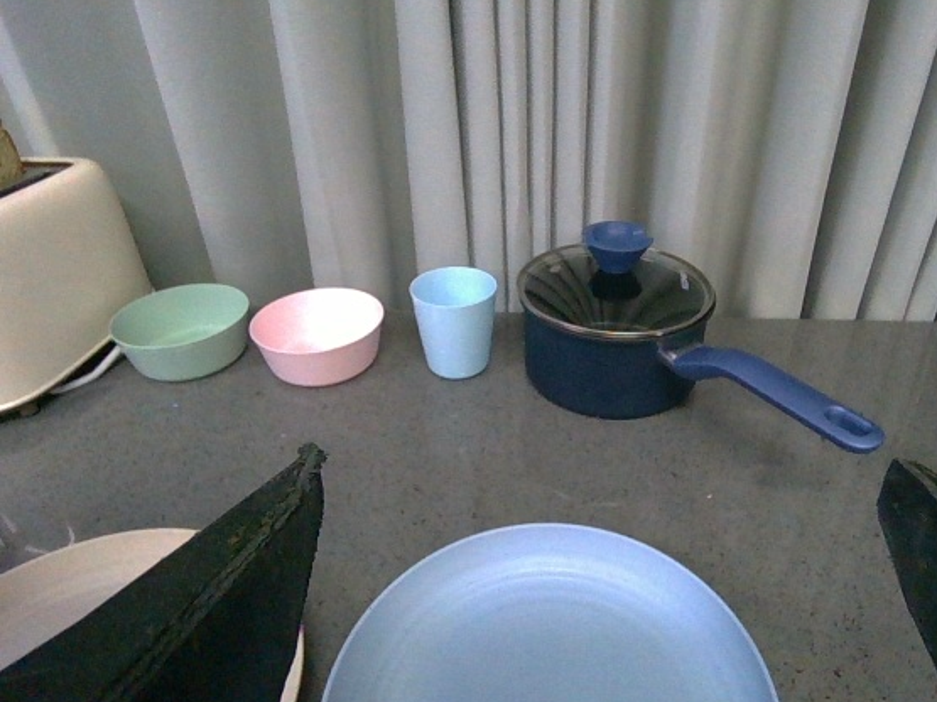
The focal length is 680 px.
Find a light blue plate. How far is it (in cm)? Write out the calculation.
Position in the image: (547, 631)
Opposite edges: (357, 623), (742, 623)
Size in pixels = 742 - 357 = 385 px
Actual size ≈ 20.8 cm
Depth = focal length × actual size / size in pixels = 680 × 20.8 / 385 = 36.7 cm
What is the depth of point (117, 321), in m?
0.60
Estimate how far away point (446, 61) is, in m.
0.56
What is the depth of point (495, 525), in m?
0.46
